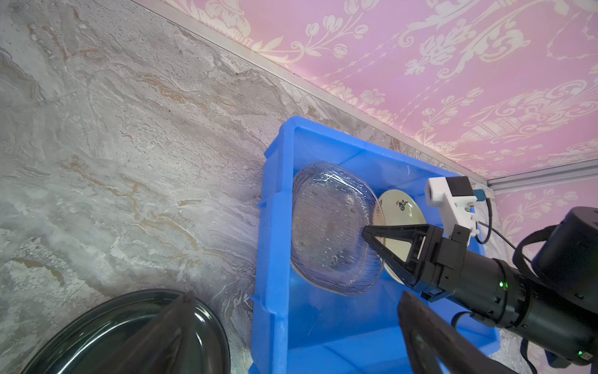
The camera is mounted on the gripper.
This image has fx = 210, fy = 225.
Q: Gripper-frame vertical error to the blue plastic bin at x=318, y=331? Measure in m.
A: down by 0.192 metres
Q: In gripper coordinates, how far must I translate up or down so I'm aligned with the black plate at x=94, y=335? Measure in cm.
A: down by 9.4 centimetres
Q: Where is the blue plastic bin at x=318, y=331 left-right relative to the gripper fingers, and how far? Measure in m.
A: right by 0.030 metres
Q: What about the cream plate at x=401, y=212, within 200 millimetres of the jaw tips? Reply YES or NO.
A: NO
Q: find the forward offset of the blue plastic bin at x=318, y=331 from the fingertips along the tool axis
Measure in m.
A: roughly 0.100 metres
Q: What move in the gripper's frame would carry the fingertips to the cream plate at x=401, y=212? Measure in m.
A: right by 0.204 metres / down by 0.137 metres / forward by 0.270 metres
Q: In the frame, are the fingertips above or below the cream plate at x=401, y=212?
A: below
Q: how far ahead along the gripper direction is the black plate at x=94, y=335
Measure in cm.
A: roughly 4.2 centimetres
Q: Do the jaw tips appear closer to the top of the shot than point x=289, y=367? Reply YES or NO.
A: YES
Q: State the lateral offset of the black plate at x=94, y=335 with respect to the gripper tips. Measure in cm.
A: left by 16.5 centimetres
